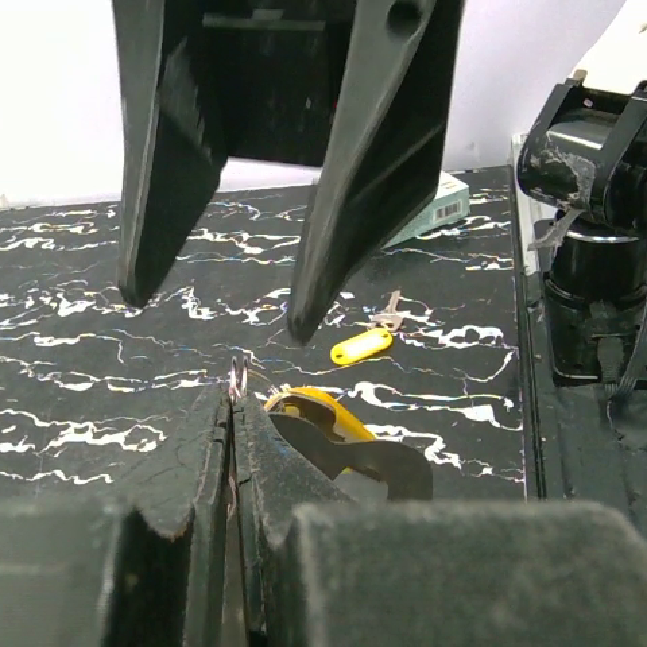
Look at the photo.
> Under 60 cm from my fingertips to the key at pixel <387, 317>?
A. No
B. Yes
B.
